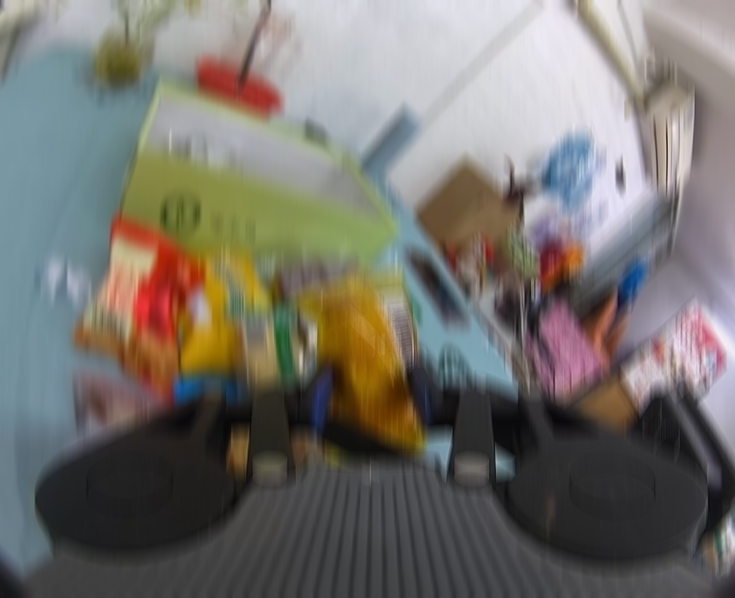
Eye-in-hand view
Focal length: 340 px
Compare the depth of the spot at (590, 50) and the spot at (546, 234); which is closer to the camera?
spot at (590, 50)
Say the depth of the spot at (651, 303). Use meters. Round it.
2.78
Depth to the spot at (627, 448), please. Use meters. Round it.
0.06
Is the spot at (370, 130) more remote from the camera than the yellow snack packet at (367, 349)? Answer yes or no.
yes
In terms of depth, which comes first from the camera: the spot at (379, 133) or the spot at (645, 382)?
spot at (379, 133)
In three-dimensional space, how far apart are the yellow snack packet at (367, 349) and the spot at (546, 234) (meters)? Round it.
1.68
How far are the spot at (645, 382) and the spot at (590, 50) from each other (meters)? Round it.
2.39
